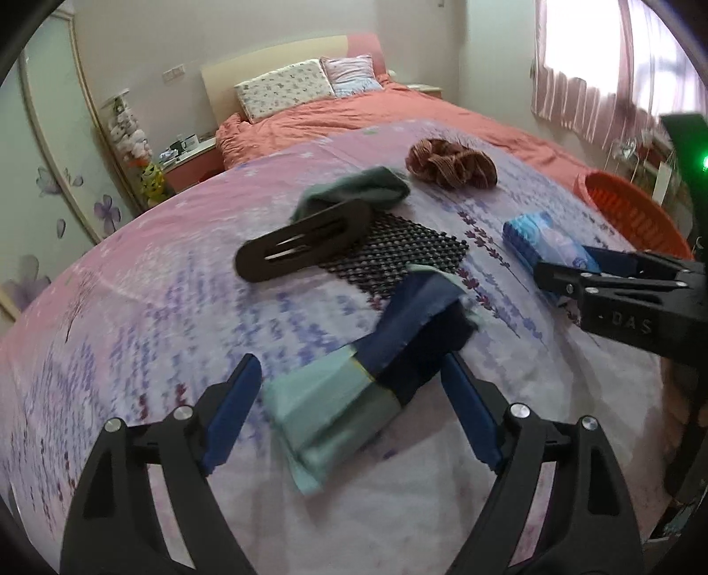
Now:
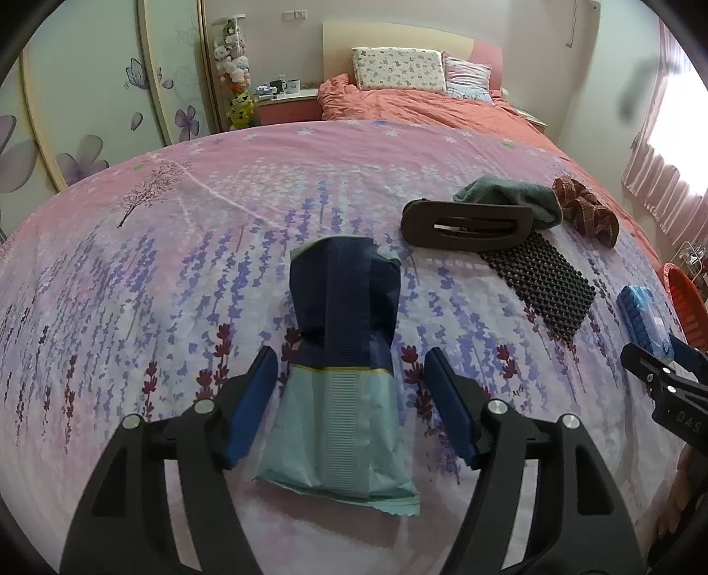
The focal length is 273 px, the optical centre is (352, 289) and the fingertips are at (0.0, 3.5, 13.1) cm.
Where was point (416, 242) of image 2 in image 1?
[256, 278]
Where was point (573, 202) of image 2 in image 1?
[427, 164]
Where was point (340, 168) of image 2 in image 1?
[205, 231]
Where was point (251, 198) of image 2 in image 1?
[144, 286]
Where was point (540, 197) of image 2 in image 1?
[372, 179]
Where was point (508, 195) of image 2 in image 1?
[327, 198]
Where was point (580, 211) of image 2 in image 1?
[437, 168]
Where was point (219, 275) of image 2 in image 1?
[132, 359]
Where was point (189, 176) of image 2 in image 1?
[102, 280]
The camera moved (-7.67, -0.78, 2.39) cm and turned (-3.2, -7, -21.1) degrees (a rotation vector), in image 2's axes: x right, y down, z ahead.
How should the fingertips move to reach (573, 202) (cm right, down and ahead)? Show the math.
Same point in image 1: (427, 164)
Lens distortion: too large to triangulate
Depth by eye ≈ 18.8 cm
Right of the camera ≈ 21.3 cm
Down from the camera ≈ -8.4 cm
From the fingertips = (right, down, depth) - fingertips = (21.3, -8.4, 18.8) - (0.0, 3.5, 13.1) = (21.3, -11.9, 5.7) cm
Would the fingertips close on that exact spot? no
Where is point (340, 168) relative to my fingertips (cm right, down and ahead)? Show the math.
Same point in image 1: (205, 231)
Lens distortion: too large to triangulate
Depth by eye ≈ 23.3 cm
Right of the camera ≈ -1.0 cm
Down from the camera ≈ -11.1 cm
From the fingertips = (right, down, depth) - fingertips = (-1.0, -11.1, 23.3) - (0.0, 3.5, 13.1) = (-1.0, -14.6, 10.2) cm
Would the fingertips close on that exact spot? no
